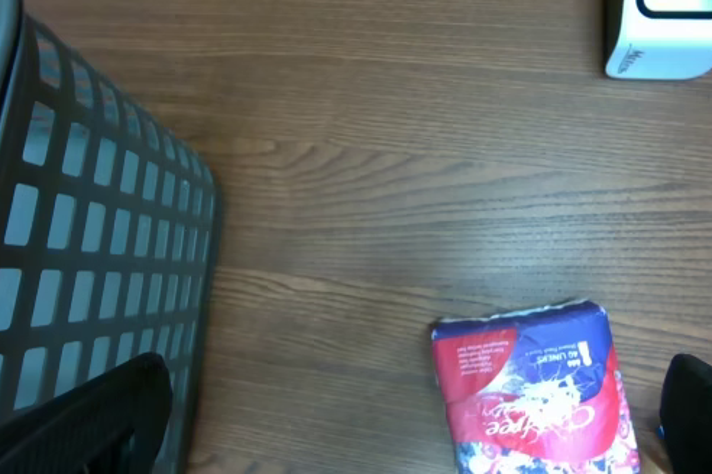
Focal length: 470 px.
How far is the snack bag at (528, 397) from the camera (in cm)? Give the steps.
Physical size: about 13.0 cm
Opposite edges: (446, 410), (622, 384)
Size in the image = sqrt((622 - 446)^2 + (410 - 384)^2) = 178 px
Distance from the camera = focal length * physical size / size in the image = 470 * 13.0 / 178 = 34.3 cm
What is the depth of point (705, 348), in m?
0.39
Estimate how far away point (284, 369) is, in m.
0.42
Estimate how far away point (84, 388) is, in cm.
7.6
